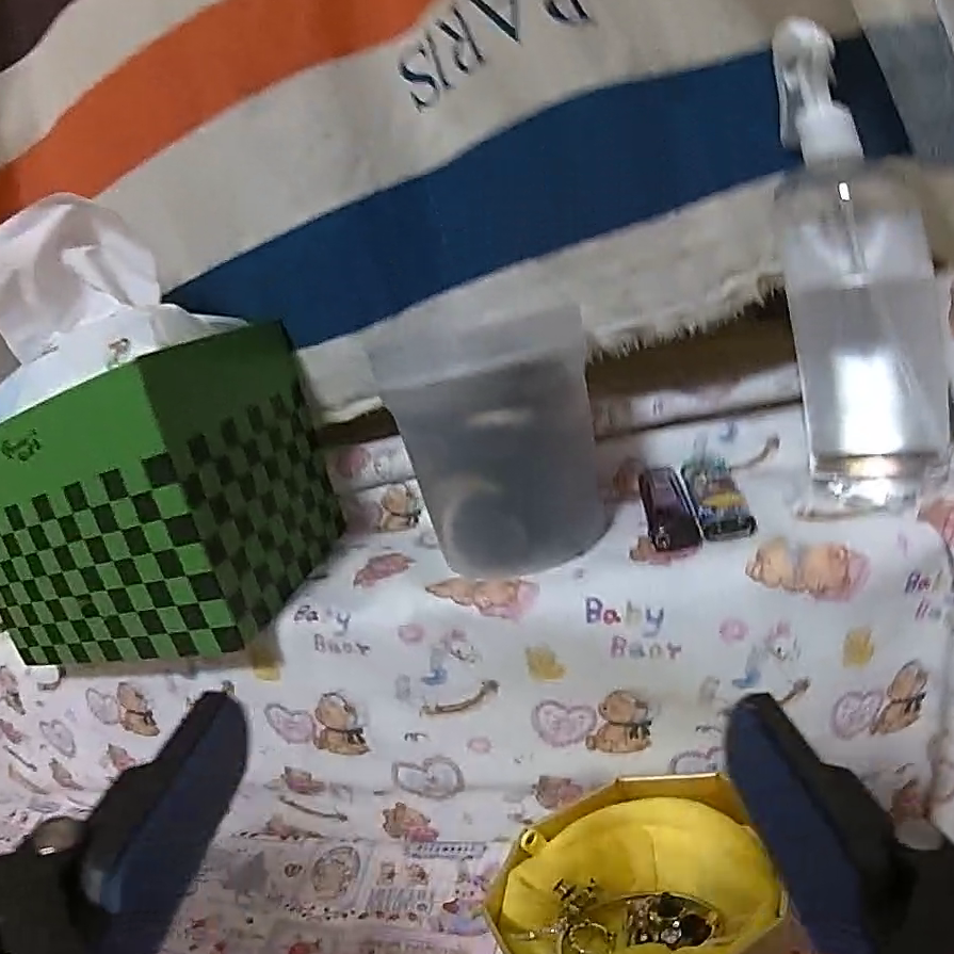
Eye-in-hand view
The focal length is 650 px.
is the frosted plastic cup located at x=499, y=450 too wide for a gripper opening of 10 centimetres?
No.
relative to the gold octagonal box located at x=637, y=918, is the frosted plastic cup located at x=499, y=450 down or up in the photo
Up.
